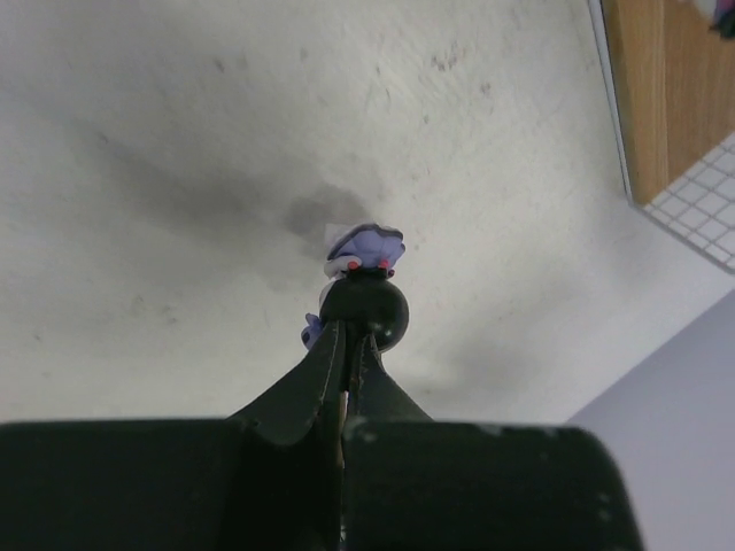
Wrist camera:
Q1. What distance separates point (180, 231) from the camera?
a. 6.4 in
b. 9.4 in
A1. a.

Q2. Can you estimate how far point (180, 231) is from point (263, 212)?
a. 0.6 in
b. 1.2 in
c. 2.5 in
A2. b.

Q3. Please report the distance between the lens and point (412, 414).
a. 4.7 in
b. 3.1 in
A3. b.

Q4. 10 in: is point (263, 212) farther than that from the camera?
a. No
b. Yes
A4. a.

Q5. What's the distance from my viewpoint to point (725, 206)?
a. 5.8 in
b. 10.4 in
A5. b.

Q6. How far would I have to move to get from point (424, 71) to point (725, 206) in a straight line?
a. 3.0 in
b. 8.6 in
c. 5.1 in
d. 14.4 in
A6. b.

